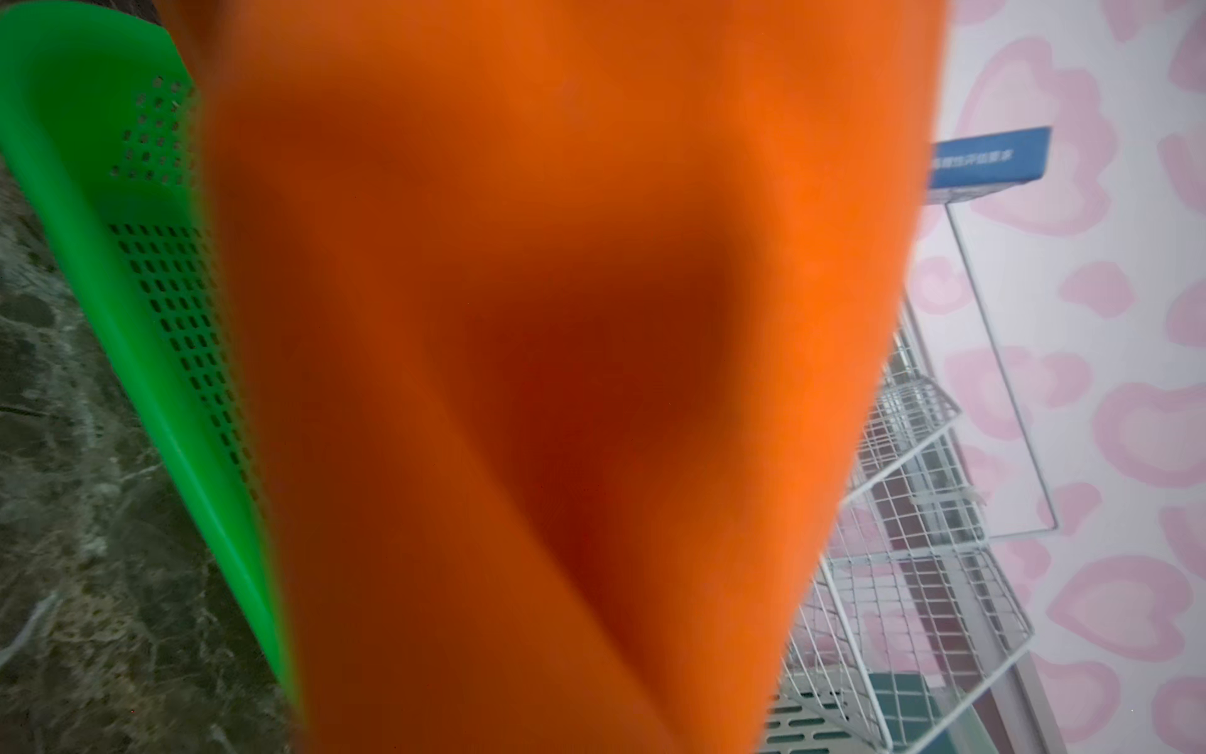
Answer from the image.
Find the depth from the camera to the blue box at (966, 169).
Approximately 15.6 centimeters.

